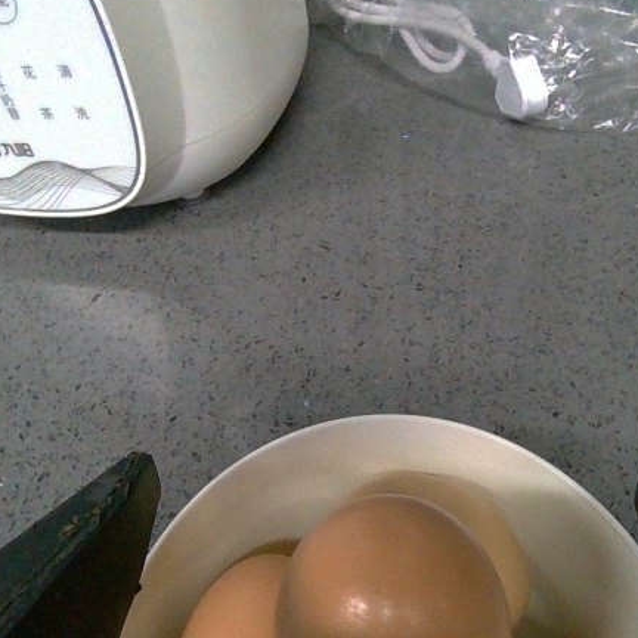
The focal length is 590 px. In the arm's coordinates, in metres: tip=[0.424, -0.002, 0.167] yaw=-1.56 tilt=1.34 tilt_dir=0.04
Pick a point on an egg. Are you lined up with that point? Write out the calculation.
Egg: at (393, 601)
Going straight down, the gripper lands at: (388, 486)
Error right in the image ≈ 0.000 m
Error up in the image ≈ -0.020 m
Image right, in the arm's axes = (cos(yaw), sin(yaw)) = (cos(-1.56), sin(-1.56)) = (0.011, -1.000)
Image up, in the arm's axes = (-sin(yaw), cos(yaw)) = (1.000, 0.011)
Move = error right · image right + error up · image up = 0.000 · (0.011, -1.000) + (-0.020) · (1.000, 0.011) = (-0.020, 0.000) m
Goal = tip + move = (0.424, -0.002) + (-0.020, 0.000) = (0.404, -0.002) m
Length of the move = √((-0.020)² + 0.000²) = 0.02000 m
Lined up (within 0.02 m)? 0.02000 ≥ 0.02, so no
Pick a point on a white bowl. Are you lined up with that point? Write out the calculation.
White bowl: at (600, 609)
Going straight down, the gripper lands at: (388, 486)
Error right in the image ≈ 0.044 m
Error up in the image ≈ -0.003 m
Image right, in the arm's axes = (cos(yaw), sin(yaw)) = (cos(-1.56), sin(-1.56)) = (0.011, -1.000)
Image up, in the arm's axes = (-sin(yaw), cos(yaw)) = (1.000, 0.011)
Move = error right · image right + error up · image up = 0.044 · (0.011, -1.000) + (-0.003) · (1.000, 0.011) = (-0.003, -0.044) m
Goal = tip + move = (0.424, -0.002) + (-0.003, -0.044) = (0.421, -0.046) m
Length of the move = √((-0.003)² + (-0.044)²) = 0.044 m
Lined up (within 0.02 m)? 0.044 ≥ 0.02, so no
